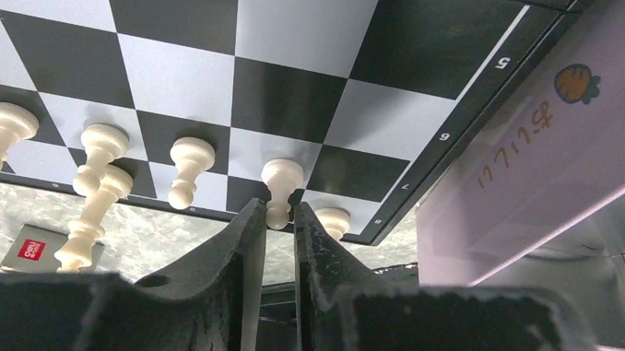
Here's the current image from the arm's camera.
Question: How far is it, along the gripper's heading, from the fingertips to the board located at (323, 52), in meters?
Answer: 0.006 meters.

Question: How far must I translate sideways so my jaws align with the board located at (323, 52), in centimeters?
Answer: Right: 1.3 centimeters.

